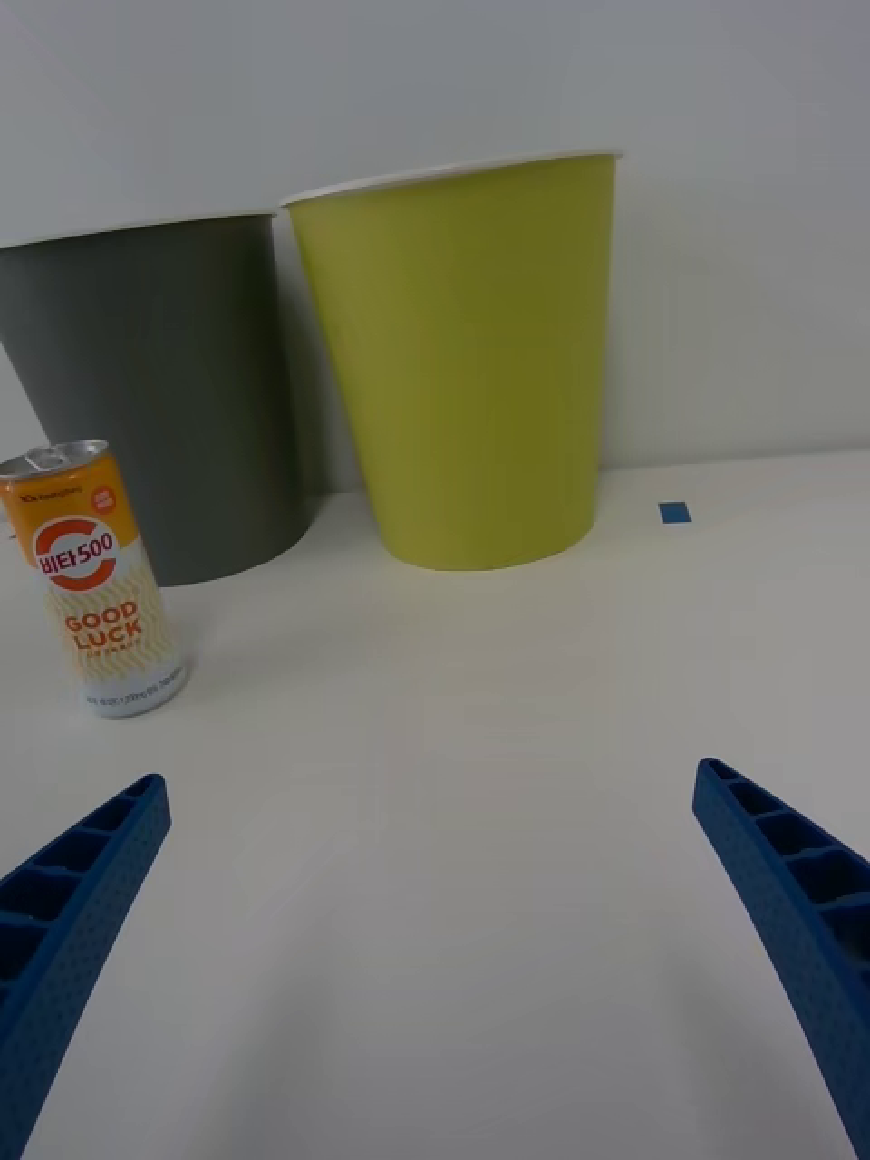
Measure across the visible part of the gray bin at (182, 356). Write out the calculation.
Actual size ≈ 22.8 cm
Edge pixels: (130, 229), (170, 583)
Size in the image = sqrt((170 - 130)^2 + (583 - 229)^2) = 356 px
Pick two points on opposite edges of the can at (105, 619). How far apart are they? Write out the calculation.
Actual size ≈ 14.0 cm
Edge pixels: (47, 446), (137, 713)
Size in the image = sqrt((137 - 47)^2 + (713 - 446)^2) = 282 px
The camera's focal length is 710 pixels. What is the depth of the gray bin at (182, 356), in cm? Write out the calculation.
Depth = focal length * actual size / size in the image = 710 * 22.8 / 356 = 45.5 cm
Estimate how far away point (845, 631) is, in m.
0.350
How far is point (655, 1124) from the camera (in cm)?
17.6
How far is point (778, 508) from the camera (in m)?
0.492
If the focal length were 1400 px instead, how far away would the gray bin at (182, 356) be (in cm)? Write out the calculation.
Depth = focal length * actual size / size in the image = 1400 * 22.8 / 356 = 89.7 cm
